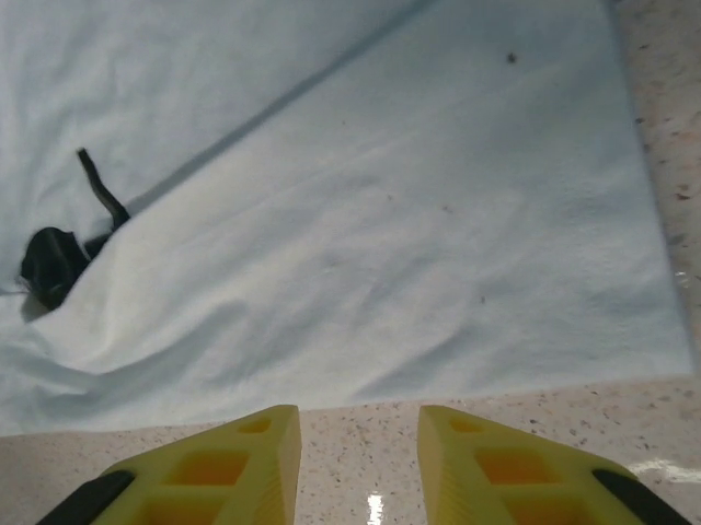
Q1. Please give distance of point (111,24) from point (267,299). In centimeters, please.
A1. 12.4

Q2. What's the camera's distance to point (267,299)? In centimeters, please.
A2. 19.2

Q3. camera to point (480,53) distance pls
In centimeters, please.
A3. 12.3

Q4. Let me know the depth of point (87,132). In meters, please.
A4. 0.191

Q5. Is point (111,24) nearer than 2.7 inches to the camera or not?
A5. No.

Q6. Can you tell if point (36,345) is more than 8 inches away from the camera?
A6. Yes.

